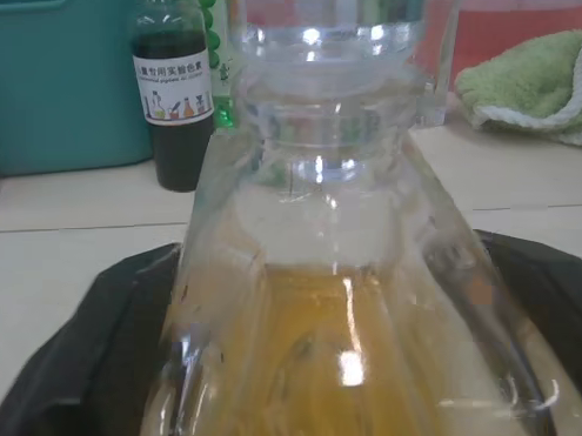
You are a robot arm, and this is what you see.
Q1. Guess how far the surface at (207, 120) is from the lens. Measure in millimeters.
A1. Maybe 248 millimeters.

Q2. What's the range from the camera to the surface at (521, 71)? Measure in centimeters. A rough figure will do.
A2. 30 centimeters from the camera.

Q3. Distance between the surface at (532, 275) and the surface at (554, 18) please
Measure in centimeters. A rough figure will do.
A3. About 35 centimeters apart.

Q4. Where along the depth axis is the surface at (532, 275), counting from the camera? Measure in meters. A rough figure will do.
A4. 0.07 meters or so.

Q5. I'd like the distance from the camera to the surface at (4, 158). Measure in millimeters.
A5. The surface at (4, 158) sits about 271 millimeters away.

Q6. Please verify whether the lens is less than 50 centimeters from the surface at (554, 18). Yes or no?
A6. Yes.

